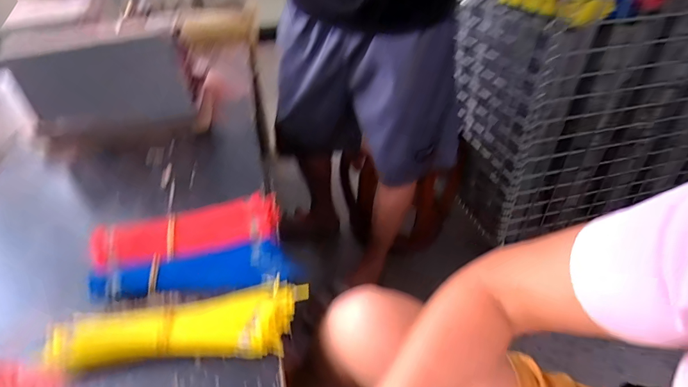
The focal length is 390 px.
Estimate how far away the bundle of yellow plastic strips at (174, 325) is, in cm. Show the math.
Edges: (46, 337), (293, 317)
True span ≈ 28.4 cm
Span in the image = √((293 - 46)² + (337 - 317)²) = 248 px
Depth = focal length · true span / span in the image = 390 · 28.4 / 248 = 44.7 cm
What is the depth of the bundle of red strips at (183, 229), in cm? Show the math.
Edges: (89, 249), (279, 213)
True span ≈ 27.5 cm
Span in the image = √((279 - 89)² + (249 - 213)²) = 193 px
Depth = focal length · true span / span in the image = 390 · 27.5 / 193 = 55.6 cm
